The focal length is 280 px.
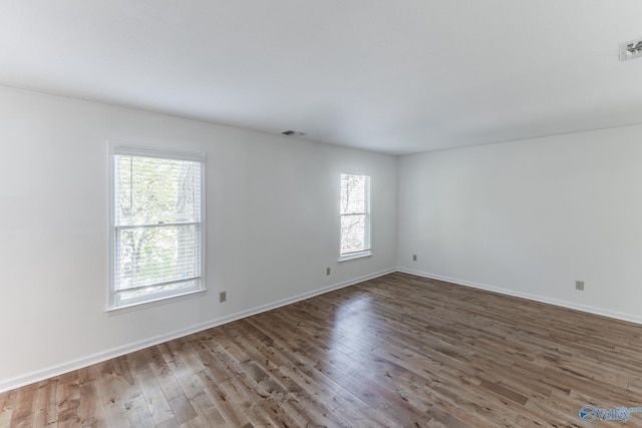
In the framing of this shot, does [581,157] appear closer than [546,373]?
No

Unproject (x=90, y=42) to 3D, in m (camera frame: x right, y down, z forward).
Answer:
(-1.34, -1.00, 1.66)

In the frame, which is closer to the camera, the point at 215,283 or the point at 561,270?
the point at 215,283

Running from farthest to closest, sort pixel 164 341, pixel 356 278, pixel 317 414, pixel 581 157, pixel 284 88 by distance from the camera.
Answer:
pixel 356 278, pixel 581 157, pixel 164 341, pixel 284 88, pixel 317 414

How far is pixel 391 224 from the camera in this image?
589 centimetres

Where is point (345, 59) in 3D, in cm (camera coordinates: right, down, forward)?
(16, -101, 186)

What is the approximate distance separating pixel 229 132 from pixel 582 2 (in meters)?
3.21

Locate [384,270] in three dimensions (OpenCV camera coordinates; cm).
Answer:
(129, 114, 577)

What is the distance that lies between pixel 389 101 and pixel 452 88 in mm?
541

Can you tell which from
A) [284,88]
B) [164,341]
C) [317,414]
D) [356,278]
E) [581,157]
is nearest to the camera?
[317,414]

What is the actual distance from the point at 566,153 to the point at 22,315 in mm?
6369

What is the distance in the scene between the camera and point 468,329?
3.31m

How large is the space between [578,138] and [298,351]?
15.0 feet

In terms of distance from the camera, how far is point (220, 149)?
3432mm

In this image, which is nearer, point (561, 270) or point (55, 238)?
point (55, 238)

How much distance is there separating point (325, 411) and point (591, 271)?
13.3 ft

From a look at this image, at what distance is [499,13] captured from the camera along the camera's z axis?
141cm

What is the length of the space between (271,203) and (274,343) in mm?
1790

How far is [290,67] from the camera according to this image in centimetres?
198

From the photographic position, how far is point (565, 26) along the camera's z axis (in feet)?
4.96

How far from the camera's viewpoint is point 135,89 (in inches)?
93.0

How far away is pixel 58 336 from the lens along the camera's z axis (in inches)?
98.5

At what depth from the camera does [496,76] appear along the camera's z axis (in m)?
2.12
